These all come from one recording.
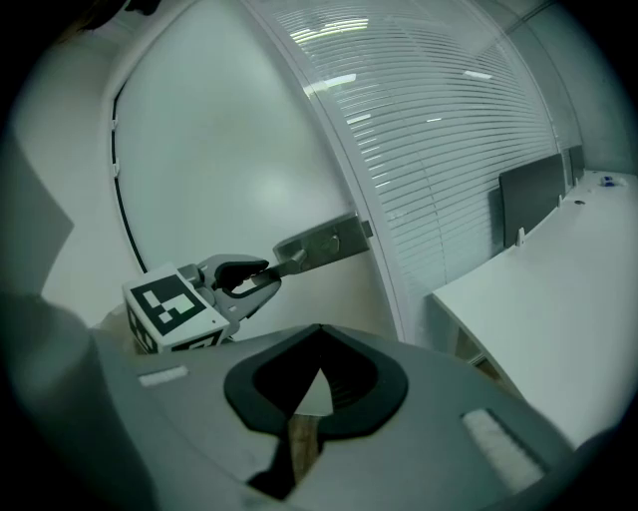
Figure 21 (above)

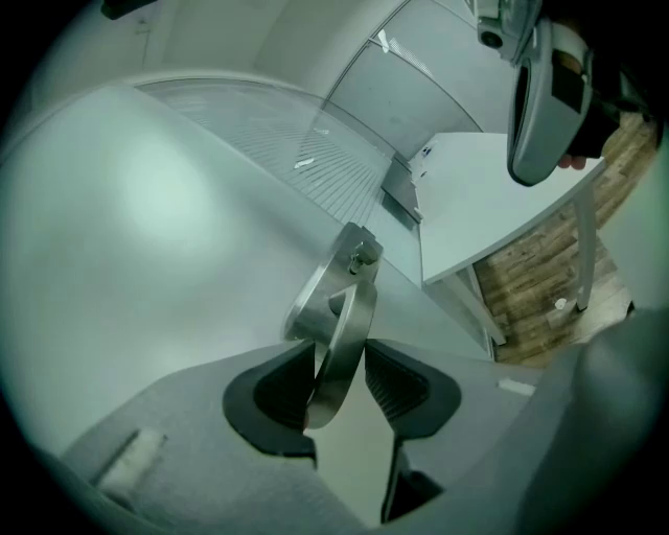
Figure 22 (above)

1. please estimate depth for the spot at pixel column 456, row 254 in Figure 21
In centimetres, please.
Approximately 34.4 cm.
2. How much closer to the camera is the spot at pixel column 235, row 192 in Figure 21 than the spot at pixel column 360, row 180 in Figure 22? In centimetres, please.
25.8 cm.
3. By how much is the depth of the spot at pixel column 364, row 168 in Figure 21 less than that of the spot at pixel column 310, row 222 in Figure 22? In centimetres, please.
4.9 cm.
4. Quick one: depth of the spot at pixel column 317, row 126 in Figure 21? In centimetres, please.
Approximately 28.5 cm.
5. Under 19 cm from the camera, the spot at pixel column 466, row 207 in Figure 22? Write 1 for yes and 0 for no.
0
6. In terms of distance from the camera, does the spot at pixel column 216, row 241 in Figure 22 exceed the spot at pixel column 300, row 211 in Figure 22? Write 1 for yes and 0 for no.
0
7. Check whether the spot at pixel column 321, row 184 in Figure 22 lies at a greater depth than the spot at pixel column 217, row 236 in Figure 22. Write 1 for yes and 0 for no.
1
